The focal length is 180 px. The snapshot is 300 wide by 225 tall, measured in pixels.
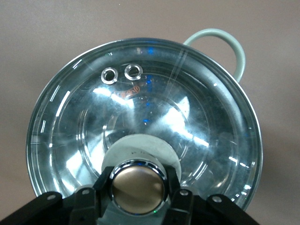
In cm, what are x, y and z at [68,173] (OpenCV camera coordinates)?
(-9.4, 6.7, 20.4)

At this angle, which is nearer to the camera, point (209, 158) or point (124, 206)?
point (124, 206)

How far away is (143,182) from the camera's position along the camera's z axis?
0.130m

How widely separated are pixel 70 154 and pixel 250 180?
19.3cm

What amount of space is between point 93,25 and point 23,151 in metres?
0.254

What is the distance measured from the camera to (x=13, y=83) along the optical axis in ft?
1.005

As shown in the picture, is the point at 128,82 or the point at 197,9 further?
the point at 197,9

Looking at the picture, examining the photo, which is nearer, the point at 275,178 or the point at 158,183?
the point at 158,183

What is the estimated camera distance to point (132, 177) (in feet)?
0.426

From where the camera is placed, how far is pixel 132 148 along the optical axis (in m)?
0.157

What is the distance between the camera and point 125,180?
0.130m

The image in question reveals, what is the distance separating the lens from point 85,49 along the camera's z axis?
0.297m

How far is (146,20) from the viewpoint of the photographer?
0.953 ft

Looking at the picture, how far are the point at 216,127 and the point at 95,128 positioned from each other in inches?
5.31

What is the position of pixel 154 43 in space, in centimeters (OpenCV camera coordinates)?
(0.3, -6.5, 16.4)

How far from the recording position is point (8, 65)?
0.302 metres

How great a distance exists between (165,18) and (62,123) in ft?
0.734
